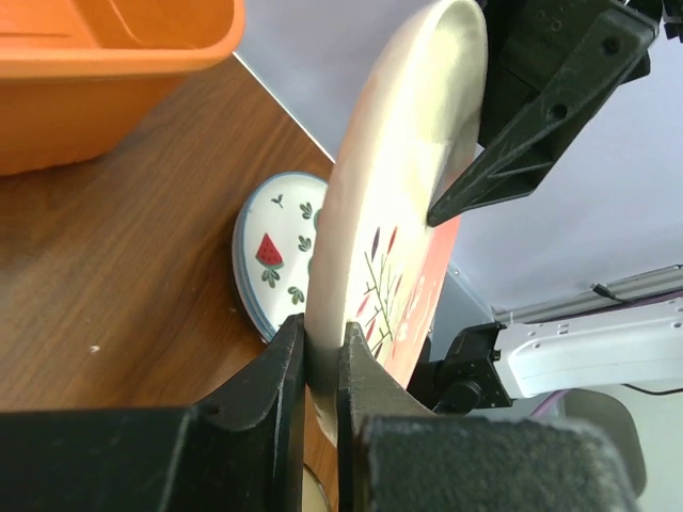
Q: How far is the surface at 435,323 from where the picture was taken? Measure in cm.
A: 64.1
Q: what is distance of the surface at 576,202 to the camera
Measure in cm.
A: 61.1
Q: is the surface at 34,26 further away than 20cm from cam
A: Yep.
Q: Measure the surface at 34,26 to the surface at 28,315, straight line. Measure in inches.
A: 8.9
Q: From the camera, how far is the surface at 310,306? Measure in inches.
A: 4.6
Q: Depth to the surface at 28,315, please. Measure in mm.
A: 271
